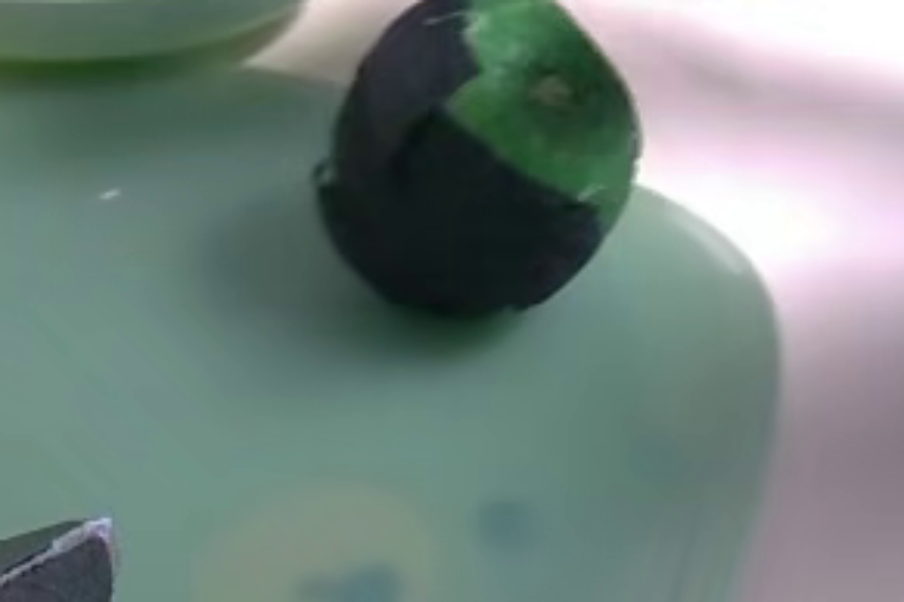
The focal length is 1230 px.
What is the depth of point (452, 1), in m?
0.218
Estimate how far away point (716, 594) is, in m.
0.205
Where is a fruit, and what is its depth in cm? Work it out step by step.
Location: (476, 144)
Edges: (358, 274), (591, 42)
Span in pixels = √((591 − 358)² + (274 − 42)²) = 329 px
Physical span ≈ 6.1 cm
Distance from the camera = focal length × physical span ÷ span in pixels = 1230 × 6.1 ÷ 329 = 22.8 cm
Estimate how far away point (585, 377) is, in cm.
24.3
